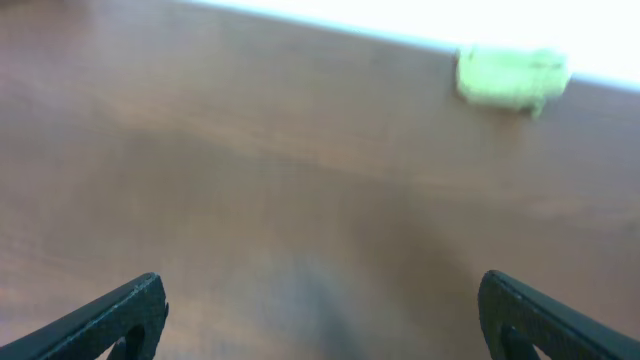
Pick the farther one: point (201, 165) or point (190, 38).
Options: point (190, 38) | point (201, 165)
-> point (190, 38)
At what distance from the camera does point (492, 101) appear?
Options: 18 inches | 37 inches
-> 18 inches
What's the z-distance of point (556, 241) from the camera?
Options: 3 inches | 7 inches | 12 inches | 5 inches
-> 12 inches
What depth would a depth sensor at the camera report for point (559, 97)?
Options: 11 inches | 4 inches | 7 inches | 20 inches
-> 20 inches
How far away does point (245, 87) sit from the point where this was shot?
Options: 16 inches | 36 inches | 24 inches | 54 inches
-> 16 inches
How far off is point (556, 241) from point (201, 165)?
Options: 23 inches | 8 inches | 40 inches | 14 inches
-> 14 inches
Work out how far point (245, 87) is from point (113, 98).
Options: 6 inches | 41 inches | 11 inches | 21 inches
-> 6 inches
Less than 8.3 inches from the camera: is that where point (113, 98) is?
Options: Yes | No
-> No
